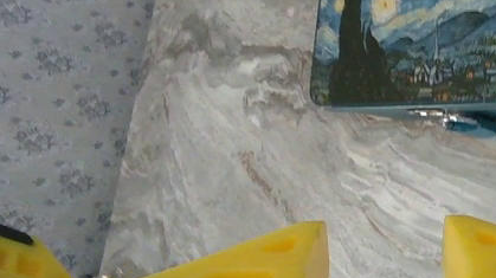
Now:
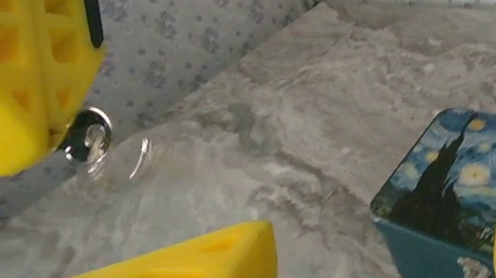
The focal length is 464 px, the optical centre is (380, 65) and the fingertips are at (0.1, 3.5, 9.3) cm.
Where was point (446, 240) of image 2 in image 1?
[387, 102]
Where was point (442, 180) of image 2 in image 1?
[358, 28]
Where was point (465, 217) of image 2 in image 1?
[394, 64]
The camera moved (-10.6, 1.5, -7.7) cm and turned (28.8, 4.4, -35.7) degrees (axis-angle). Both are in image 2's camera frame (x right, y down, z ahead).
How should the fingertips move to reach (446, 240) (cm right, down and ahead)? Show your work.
Match in image 1: (387, 102)
Lens distortion: small
With the camera's turn undone = (387, 102) rotated by (-28.8, -4.4, 35.7) degrees = (243, 337)
Parallax in x = 243 - 446 = -203 px
Pixels from centre = 243 - 380 = -137 px
Depth = (focal length * move right - pixels from centre * move ahead) / parallax = (464 * (-10.6) - (-137) * (-7.7)) / (-203) = (-4918.4 - 1054.9) / (-203) = -5973.3 / (-203) = 29.4 cm
Right of the camera = (x - centre x) * depth / focal length = (446 - 380) * 29.4 / 464 = 4.2 cm
Down from the camera = (y - centre y) * depth / focal length = (240 - 65) * 29.4 / 464 = 11.1 cm
From the fingertips = (right, down, depth) - fingertips = (4.2, 11.1, 29.4) - (0.1, 3.5, 9.3) = (4.1, 7.6, 20.1) cm
Would closing now pinch that exact spot? no
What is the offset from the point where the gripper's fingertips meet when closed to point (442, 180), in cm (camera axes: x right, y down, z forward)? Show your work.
Match in image 1: (358, 28)
Lens distortion: small
With the camera's turn undone = (358, 28) rotated by (-28.8, -4.4, 35.7) degrees = (273, 239)
Parallax in x = 273 - 442 = -169 px
Pixels from centre = 273 - 380 = -107 px
Depth = (focal length * move right - pixels from centre * move ahead) / parallax = (464 * (-10.6) - (-107) * (-7.7)) / (-169) = (-4918.4 - 823.9) / (-169) = -5742.3 / (-169) = 34.0 cm
Right of the camera = (x - centre x) * depth / focal length = (442 - 380) * 34.0 / 464 = 4.5 cm
Down from the camera = (y - centre y) * depth / focal length = (180 - 65) * 34.0 / 464 = 8.4 cm
From the fingertips = (right, down, depth) - fingertips = (4.5, 8.4, 34.0) - (0.1, 3.5, 9.3) = (4.4, 4.9, 24.7) cm
Would closing now pinch that exact spot? no
